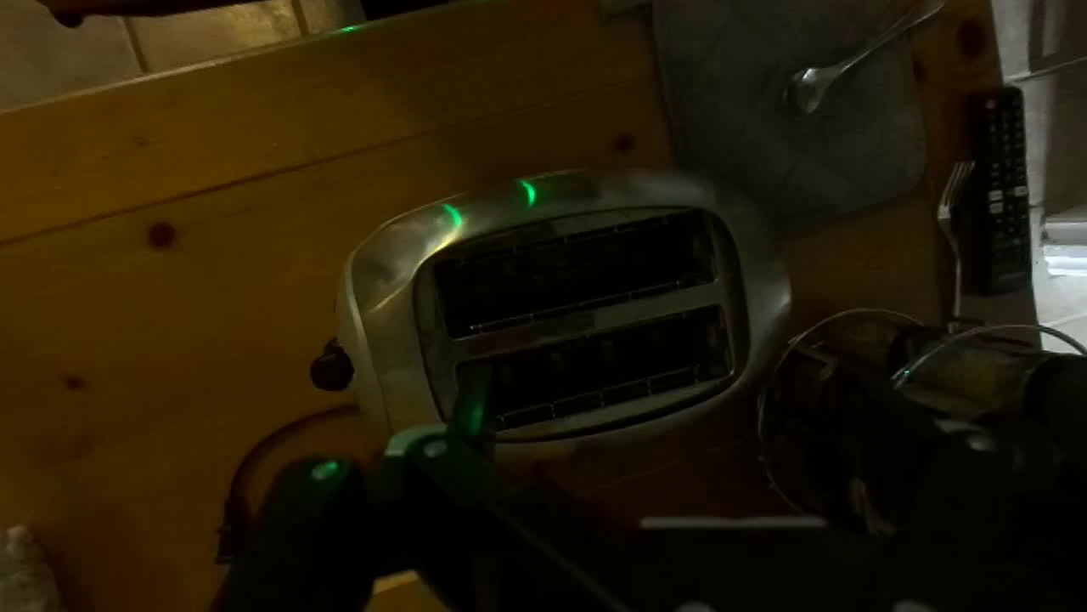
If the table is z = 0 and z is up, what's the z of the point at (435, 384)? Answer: It's 0.178 metres up.
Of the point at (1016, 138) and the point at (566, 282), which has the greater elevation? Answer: The point at (566, 282) is higher.
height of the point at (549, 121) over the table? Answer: Its height is 0.000 metres.
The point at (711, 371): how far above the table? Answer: Its height is 0.170 metres.
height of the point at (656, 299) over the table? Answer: Its height is 0.170 metres.
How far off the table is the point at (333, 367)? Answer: Its height is 0.158 metres.
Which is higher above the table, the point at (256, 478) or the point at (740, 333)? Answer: The point at (740, 333) is higher.
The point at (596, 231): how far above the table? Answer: Its height is 0.167 metres.
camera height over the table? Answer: It's 0.477 metres up.
